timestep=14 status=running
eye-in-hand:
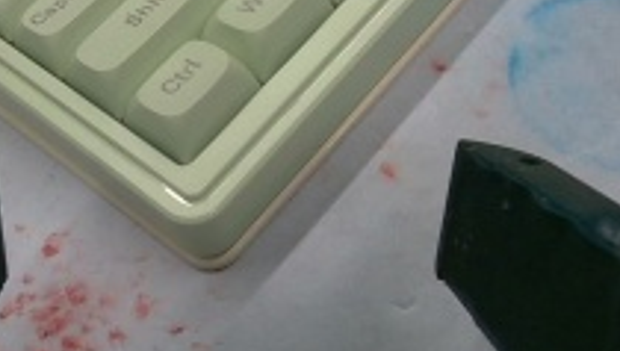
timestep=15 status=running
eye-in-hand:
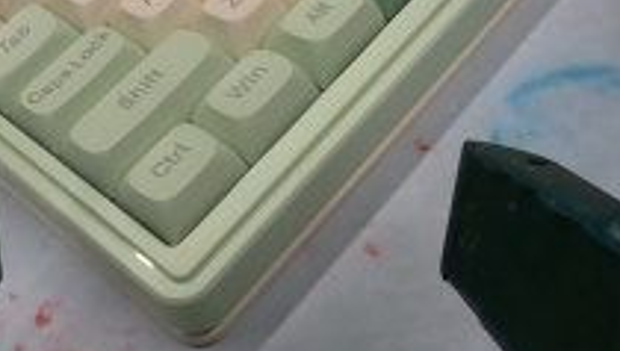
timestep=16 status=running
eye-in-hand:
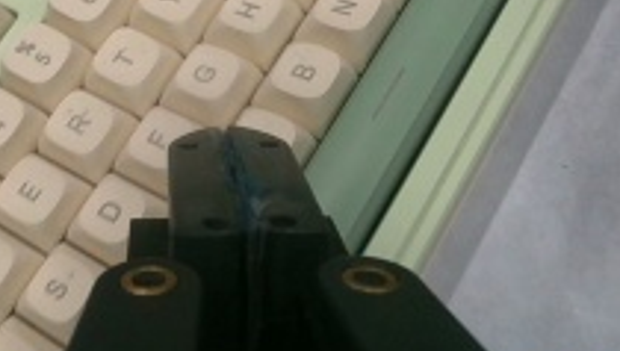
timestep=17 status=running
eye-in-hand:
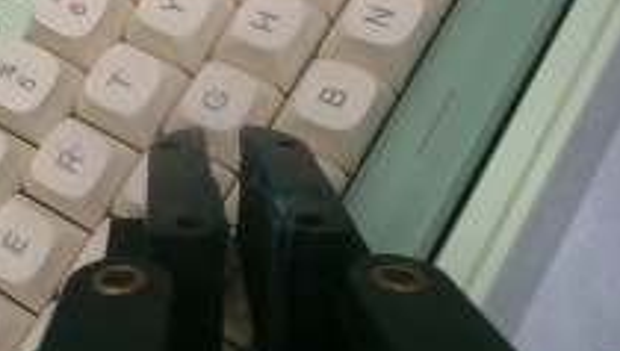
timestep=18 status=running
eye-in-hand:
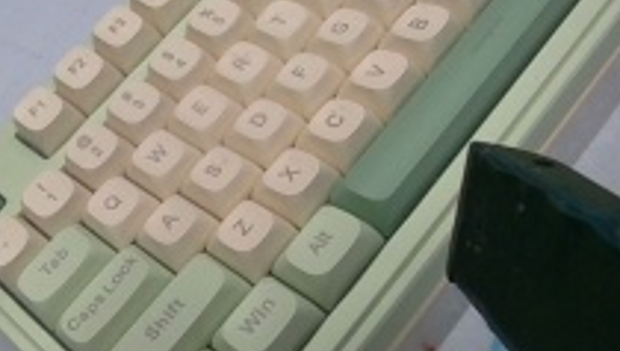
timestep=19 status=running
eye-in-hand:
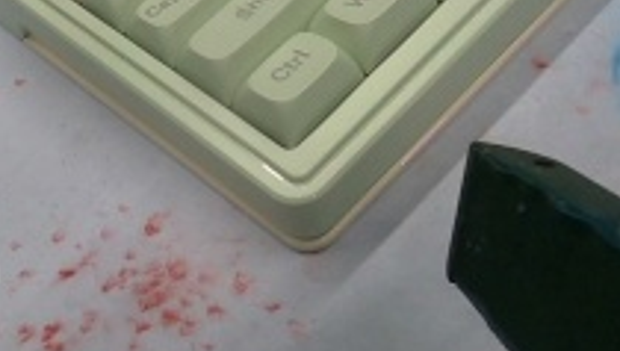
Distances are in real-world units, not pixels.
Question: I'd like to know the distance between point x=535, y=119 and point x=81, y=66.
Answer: 112 mm

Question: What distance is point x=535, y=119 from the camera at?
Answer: 151 mm

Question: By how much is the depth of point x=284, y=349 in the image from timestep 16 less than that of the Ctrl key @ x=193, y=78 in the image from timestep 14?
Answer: 35 mm

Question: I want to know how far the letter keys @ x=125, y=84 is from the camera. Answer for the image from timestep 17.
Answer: 122 mm

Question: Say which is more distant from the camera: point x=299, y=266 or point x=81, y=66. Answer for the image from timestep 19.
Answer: point x=81, y=66

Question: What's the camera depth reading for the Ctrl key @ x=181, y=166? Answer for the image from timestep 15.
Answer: 124 mm

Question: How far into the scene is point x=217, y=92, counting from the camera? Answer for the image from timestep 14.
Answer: 121 mm

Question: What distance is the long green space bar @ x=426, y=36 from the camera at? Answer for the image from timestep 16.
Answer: 146 mm

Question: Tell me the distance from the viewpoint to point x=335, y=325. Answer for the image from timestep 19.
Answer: 132 mm

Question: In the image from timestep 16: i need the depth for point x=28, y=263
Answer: 126 mm

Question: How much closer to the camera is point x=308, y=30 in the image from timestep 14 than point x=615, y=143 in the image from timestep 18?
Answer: 53 mm

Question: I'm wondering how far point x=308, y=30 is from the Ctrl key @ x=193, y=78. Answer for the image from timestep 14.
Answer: 27 mm

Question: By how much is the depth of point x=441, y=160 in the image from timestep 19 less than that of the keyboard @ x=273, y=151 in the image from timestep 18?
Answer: 26 mm

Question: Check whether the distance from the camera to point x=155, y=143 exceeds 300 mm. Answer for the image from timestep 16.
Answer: no

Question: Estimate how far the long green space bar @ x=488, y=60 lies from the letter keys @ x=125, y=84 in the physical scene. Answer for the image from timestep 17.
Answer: 67 mm

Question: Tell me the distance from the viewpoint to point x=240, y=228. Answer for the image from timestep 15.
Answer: 125 mm

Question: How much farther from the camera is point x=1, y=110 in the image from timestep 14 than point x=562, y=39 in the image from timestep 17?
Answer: 24 mm

